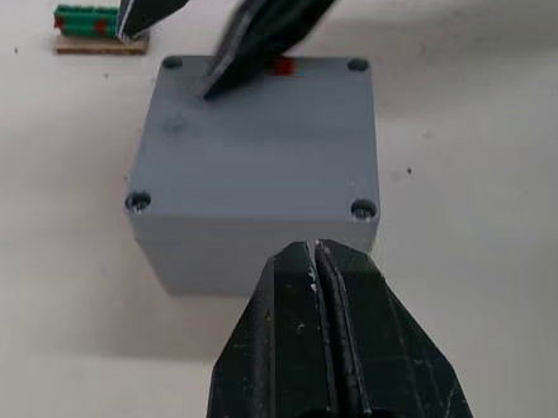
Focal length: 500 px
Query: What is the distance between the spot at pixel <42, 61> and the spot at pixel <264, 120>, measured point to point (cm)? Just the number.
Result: 17.0
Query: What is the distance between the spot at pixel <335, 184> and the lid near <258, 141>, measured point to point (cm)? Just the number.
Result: 2.8
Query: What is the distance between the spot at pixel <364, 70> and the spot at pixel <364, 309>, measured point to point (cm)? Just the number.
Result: 12.4
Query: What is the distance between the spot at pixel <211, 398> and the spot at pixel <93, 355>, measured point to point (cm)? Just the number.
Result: 13.4
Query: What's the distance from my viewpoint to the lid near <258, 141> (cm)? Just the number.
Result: 15.6
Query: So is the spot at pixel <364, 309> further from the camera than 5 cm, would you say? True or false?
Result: True
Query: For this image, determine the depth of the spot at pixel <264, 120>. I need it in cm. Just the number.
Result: 16.1
